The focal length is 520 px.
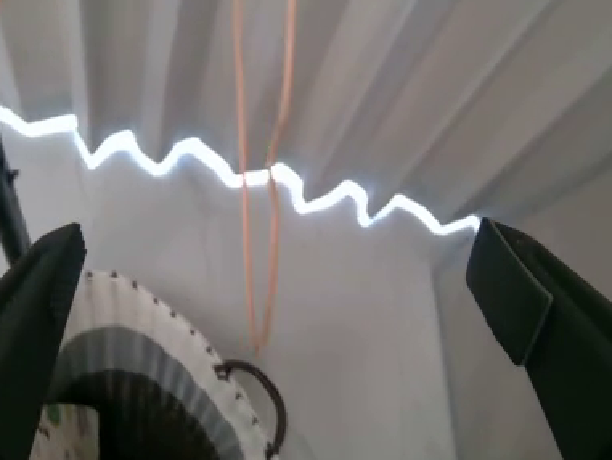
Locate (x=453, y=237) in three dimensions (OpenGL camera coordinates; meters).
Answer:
(0.419, -0.023, -1.578)

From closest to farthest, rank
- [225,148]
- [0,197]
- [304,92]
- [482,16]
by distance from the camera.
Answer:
[0,197] → [482,16] → [304,92] → [225,148]

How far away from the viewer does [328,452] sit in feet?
3.816

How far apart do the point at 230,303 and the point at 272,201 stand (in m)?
0.320

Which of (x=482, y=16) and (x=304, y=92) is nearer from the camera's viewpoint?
(x=482, y=16)

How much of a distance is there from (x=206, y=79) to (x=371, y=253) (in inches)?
25.53

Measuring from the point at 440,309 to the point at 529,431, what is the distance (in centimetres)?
41.1

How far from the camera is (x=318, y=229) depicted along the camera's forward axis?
1440 millimetres

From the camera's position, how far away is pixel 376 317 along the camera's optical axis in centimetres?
137.9

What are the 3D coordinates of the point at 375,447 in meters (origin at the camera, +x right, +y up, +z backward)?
(0.155, -0.500, -1.207)

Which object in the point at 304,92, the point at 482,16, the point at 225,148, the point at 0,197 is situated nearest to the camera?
the point at 0,197

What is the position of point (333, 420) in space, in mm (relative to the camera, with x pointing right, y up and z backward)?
(60, -439, -1204)

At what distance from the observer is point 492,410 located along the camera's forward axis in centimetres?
121.4

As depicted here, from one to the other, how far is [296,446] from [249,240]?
51.7 cm

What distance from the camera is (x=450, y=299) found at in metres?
1.446

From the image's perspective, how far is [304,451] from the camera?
114.5 cm

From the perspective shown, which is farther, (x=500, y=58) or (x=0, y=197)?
(x=500, y=58)

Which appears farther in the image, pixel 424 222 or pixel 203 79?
pixel 424 222

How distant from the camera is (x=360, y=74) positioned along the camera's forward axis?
43.39 inches

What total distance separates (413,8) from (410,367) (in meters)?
0.827

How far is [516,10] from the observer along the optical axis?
982mm

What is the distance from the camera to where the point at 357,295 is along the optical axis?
4.579 ft

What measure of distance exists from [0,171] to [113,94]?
76.2 centimetres
